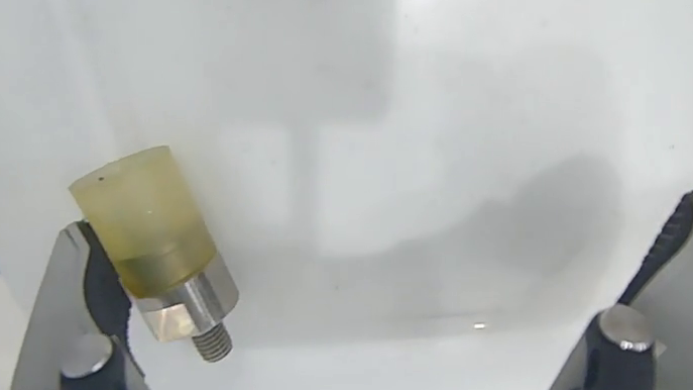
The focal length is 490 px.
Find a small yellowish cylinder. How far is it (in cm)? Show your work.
Position in the image: (138, 201)
Opposite edges: (103, 245), (194, 200)
Span in the image = √((194 - 103)² + (245 - 200)²) = 102 px
Real span ≈ 2.4 cm
Depth = focal length × real span / span in the image = 490 × 2.4 / 102 = 11.5 cm
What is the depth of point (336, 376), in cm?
16.1
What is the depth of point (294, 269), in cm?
14.5
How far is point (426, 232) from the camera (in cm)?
13.9
